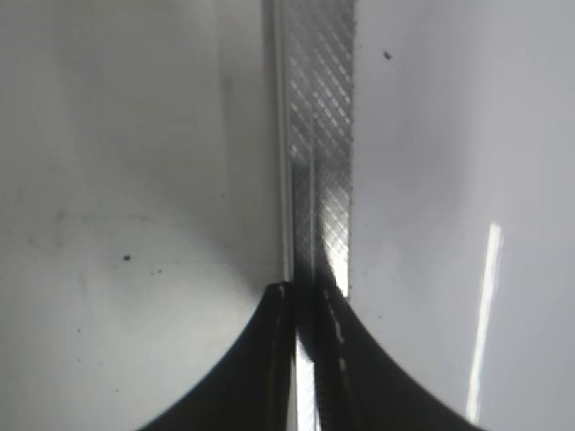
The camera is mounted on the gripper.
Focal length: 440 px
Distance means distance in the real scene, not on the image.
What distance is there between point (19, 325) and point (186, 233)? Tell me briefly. Estimated: 50 mm.
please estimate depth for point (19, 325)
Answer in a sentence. It's 117 mm away.
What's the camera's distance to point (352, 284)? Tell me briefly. 121 mm, roughly.
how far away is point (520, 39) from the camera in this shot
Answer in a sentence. Point (520, 39) sits about 109 mm away.
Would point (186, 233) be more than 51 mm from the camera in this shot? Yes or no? yes
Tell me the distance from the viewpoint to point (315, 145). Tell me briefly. Roughly 102 mm.
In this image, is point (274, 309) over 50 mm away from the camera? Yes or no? yes
